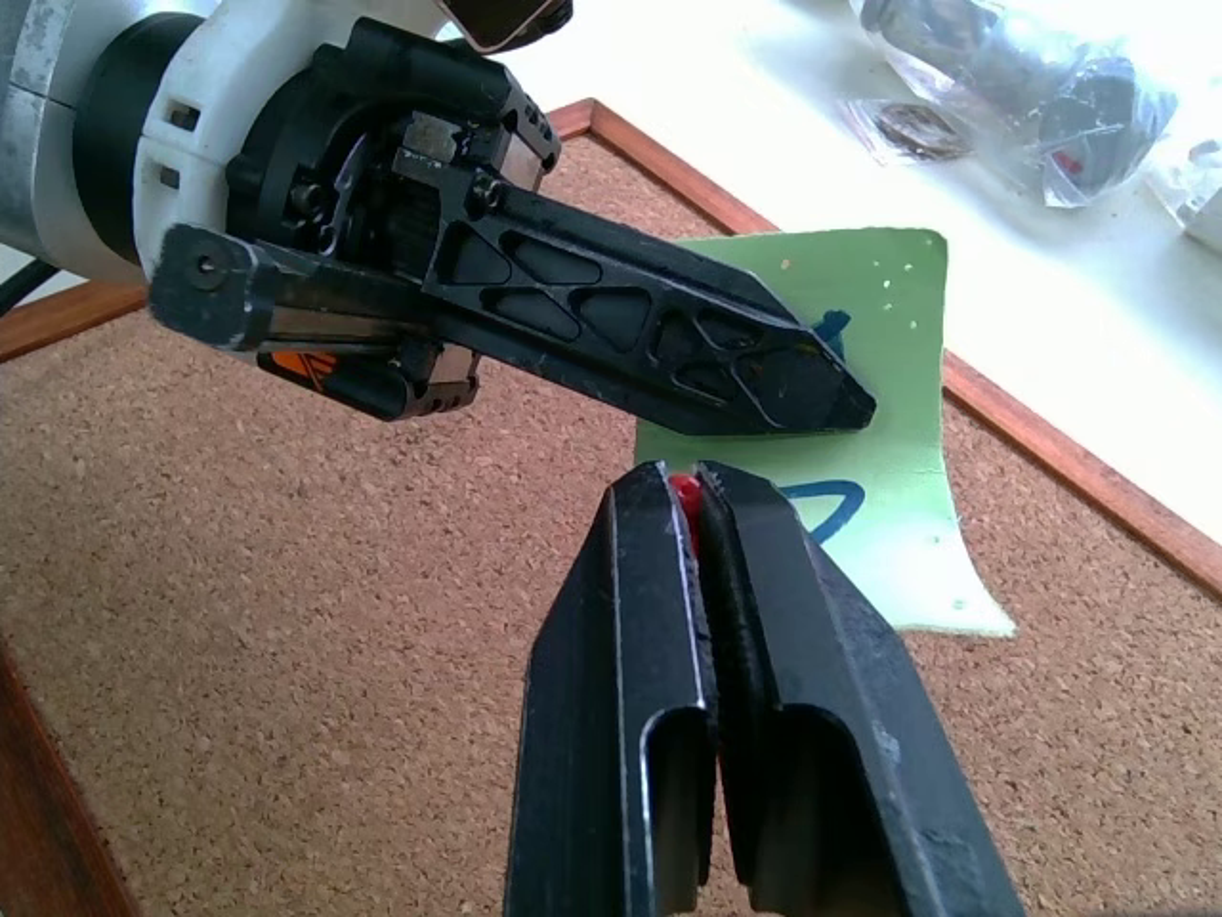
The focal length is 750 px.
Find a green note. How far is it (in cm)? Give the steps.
Position in the image: (875, 430)
Edges: (634, 453), (943, 431)
Size in the image = sqrt((943 - 634)^2 + (453 - 431)^2) = 310 px
Real size ≈ 5.1 cm
Depth = focal length * real size / size in the image = 750 * 5.1 / 310 = 12.3 cm
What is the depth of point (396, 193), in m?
0.117
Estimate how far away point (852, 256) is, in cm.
12.5
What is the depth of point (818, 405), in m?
0.120
